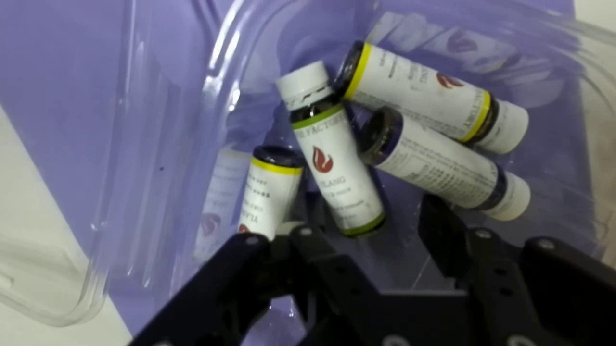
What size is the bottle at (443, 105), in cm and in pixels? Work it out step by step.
True size: about 8.3 cm
Edge pixels: (342, 65), (523, 137)
Size in the image = sqrt((523 - 342)^2 + (137 - 65)^2) = 195 px
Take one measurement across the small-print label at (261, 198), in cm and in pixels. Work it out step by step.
True size: about 2.3 cm
Edge pixels: (244, 194), (292, 205)
Size in the image = sqrt((292 - 244)^2 + (205 - 194)^2) = 49 px
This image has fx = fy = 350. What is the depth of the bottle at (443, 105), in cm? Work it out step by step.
Depth = focal length * true size / size in the image = 350 * 8.3 / 195 = 14.9 cm
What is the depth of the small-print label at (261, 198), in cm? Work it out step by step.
Depth = focal length * true size / size in the image = 350 * 2.3 / 49 = 16.4 cm
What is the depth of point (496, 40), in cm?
15.6
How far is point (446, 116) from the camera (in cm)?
14.5
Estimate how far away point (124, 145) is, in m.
0.177
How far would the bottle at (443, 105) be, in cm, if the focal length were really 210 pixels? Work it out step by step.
Depth = focal length * true size / size in the image = 210 * 8.3 / 195 = 8.9 cm
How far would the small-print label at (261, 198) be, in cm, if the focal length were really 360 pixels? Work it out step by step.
Depth = focal length * true size / size in the image = 360 * 2.3 / 49 = 16.9 cm
